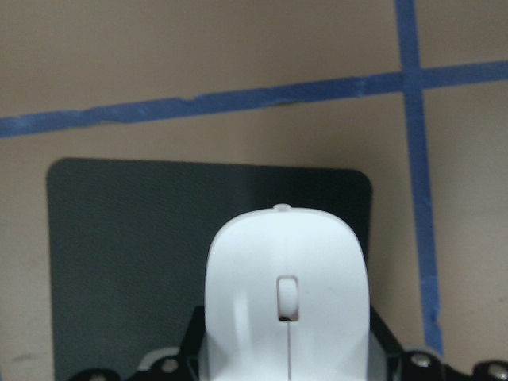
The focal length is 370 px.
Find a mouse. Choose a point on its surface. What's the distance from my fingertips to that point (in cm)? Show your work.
Where the fingertips would meet: at (283, 325), depth ≈ 16.0 cm
Mouse: at (286, 287), depth ≈ 13.7 cm
Forward = object depth − fingertip depth = 13.7 − 16.0 = -2.3 cm
Right of the fingertips ≈ 0.0 cm
Down from the fingertips ≈ -2.3 cm
Straight-line distance = √(forward² + right² + down²) = √((-2.3)² + 0.0² + (-2.3)²) = 3.3 cm
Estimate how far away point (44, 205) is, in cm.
18.5
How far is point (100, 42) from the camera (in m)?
0.178
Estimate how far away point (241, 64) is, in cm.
18.1
